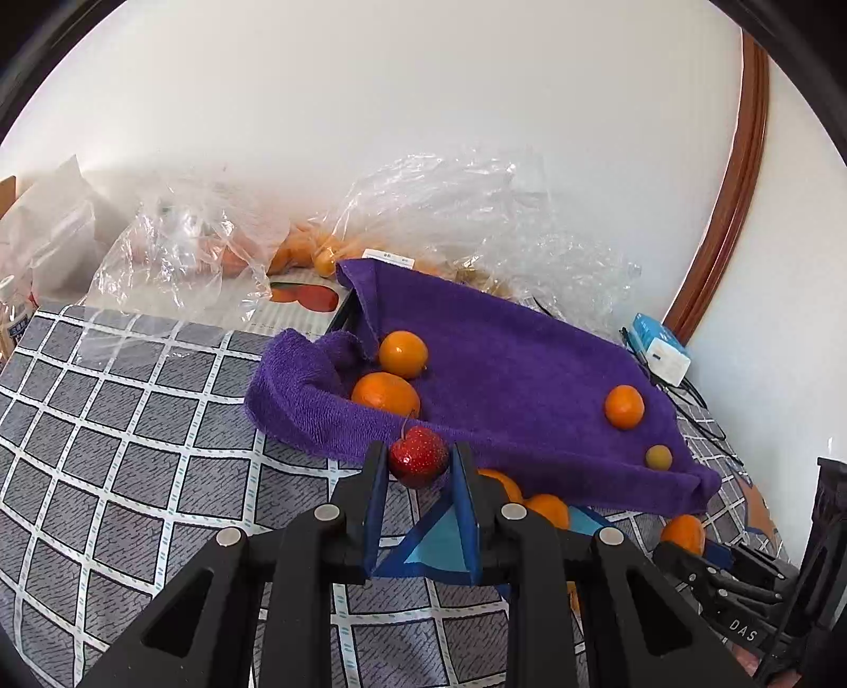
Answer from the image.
Prompt: I need the purple towel at (503, 350) at the small brownish fruit at (659, 456). Do I move it left or right in the picture?
Options: left | right
Response: right

Prompt: In the image, should the small red speckled fruit at (419, 456) move up or down to reach the purple towel at (503, 350)?
Options: down | up
Response: up

Prompt: The small red speckled fruit at (419, 456) stays put; to reach it, must the purple towel at (503, 350) move farther from the camera or closer to it?
Options: closer | farther
Response: closer

Prompt: i need to know: does the small brownish fruit at (659, 456) go farther from the camera or closer to the camera when it's moved to the small red speckled fruit at (419, 456)?
Options: closer | farther
Response: closer

Prompt: Is the small brownish fruit at (659, 456) sitting left or right of the small red speckled fruit at (419, 456) in the photo?
Options: left | right
Response: right

Prompt: Given a 9.7 mm finger opening, is the small red speckled fruit at (419, 456) too wide?
Options: No | Yes
Response: Yes

